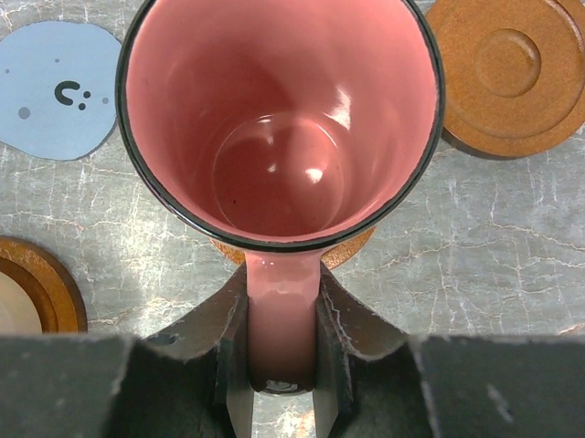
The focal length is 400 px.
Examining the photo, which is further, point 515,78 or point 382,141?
point 515,78

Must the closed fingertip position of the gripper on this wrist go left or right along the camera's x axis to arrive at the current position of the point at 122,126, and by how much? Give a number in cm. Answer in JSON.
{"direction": "left", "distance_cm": 3.9}

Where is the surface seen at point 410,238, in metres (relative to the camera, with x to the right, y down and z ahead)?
(0.069, 0.012, 0.232)

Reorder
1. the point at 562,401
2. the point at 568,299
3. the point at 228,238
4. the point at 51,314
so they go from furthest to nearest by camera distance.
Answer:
1. the point at 568,299
2. the point at 51,314
3. the point at 228,238
4. the point at 562,401

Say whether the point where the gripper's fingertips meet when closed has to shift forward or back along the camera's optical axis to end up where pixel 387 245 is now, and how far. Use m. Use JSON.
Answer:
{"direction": "forward", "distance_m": 0.082}

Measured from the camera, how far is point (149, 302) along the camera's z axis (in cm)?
22.6

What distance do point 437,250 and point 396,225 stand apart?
0.028 m

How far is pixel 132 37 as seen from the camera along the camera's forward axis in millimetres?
101

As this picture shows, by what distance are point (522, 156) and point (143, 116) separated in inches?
8.15

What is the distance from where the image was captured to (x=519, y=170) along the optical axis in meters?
0.235

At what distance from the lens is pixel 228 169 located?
0.155 m

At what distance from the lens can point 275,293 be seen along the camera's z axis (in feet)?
0.359

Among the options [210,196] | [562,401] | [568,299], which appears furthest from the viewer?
[568,299]

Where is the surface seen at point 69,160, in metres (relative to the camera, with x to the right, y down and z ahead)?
(-0.129, -0.034, 0.226)

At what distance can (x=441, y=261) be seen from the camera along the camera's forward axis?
23.2 centimetres

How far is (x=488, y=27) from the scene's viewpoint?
0.745ft

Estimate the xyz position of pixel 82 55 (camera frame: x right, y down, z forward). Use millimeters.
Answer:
(-123, -96, 228)

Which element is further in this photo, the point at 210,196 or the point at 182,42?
the point at 210,196

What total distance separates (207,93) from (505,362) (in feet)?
0.397

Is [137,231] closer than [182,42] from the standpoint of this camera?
No

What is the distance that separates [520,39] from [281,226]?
189 mm

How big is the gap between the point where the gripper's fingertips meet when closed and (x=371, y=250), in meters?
0.095

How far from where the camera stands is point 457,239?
0.763ft

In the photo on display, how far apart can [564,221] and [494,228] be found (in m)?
0.043

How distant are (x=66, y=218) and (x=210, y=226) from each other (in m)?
0.174

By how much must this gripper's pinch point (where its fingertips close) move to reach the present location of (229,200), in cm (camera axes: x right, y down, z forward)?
(-2.1, -2.5, 0.5)

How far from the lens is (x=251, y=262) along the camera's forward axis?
112mm
